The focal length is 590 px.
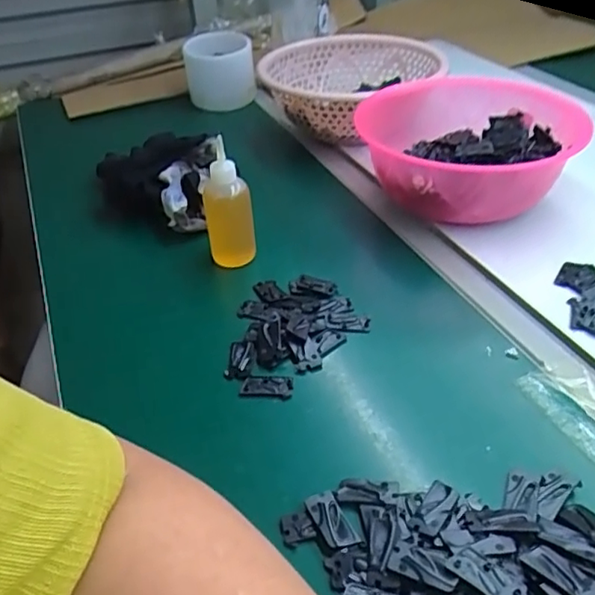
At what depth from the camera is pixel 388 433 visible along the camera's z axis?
0.36 m

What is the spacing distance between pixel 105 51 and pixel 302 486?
0.90 m

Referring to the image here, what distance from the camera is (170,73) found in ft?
2.81

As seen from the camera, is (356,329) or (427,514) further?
(356,329)

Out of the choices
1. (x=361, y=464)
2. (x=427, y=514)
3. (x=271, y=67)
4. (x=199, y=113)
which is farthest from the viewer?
(x=199, y=113)

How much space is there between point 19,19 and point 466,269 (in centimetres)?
86.5

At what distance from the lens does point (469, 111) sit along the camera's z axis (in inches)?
22.38

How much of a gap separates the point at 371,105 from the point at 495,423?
1.035 feet

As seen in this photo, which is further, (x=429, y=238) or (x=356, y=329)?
(x=429, y=238)

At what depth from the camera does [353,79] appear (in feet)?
2.33

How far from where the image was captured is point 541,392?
0.38 meters

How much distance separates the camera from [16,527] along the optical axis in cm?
19.6

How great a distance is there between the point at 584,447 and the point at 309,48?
517 millimetres

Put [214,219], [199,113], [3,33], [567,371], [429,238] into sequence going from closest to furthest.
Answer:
[567,371]
[214,219]
[429,238]
[199,113]
[3,33]

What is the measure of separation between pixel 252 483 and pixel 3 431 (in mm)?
166

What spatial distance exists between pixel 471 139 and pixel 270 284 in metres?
0.24

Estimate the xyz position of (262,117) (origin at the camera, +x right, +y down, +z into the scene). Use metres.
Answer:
(-0.044, -0.227, 0.748)

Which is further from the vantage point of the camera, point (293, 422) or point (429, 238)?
point (429, 238)

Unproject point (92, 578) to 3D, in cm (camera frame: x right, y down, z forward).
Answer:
(-7.6, 10.4, 21.9)

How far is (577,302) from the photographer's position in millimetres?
421

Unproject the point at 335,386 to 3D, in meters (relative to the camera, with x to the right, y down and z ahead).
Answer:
(0.025, 0.059, 0.393)

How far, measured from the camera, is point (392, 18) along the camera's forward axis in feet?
3.16

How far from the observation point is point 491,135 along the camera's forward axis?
0.55 meters
